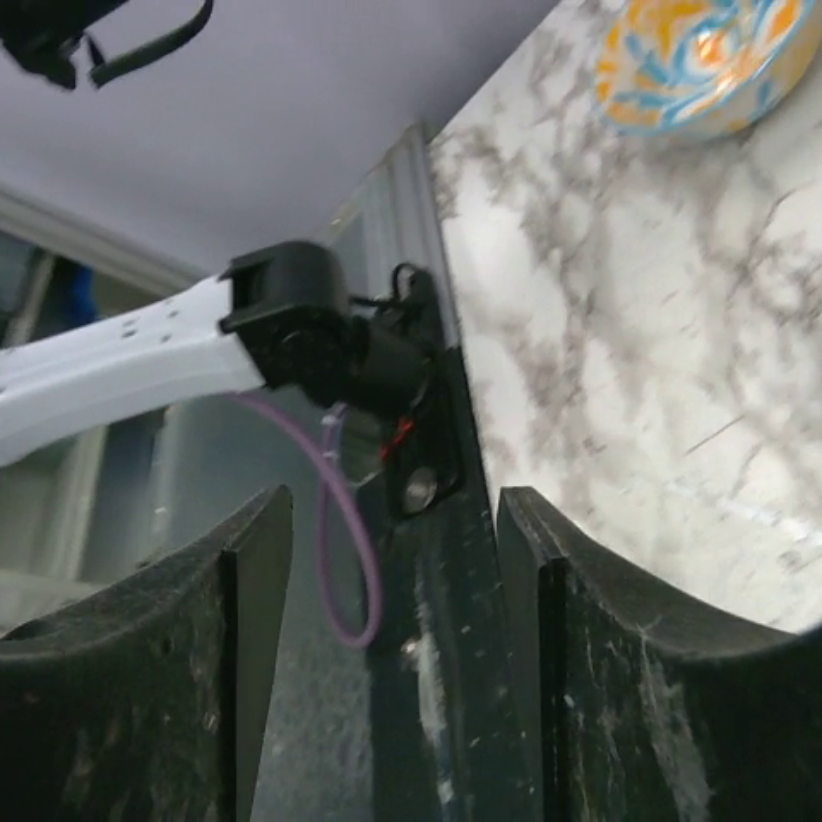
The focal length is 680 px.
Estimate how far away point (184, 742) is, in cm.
8.1
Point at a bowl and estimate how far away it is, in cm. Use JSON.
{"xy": [687, 67], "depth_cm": 37.1}
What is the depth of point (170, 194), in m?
0.672
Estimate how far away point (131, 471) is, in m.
2.338
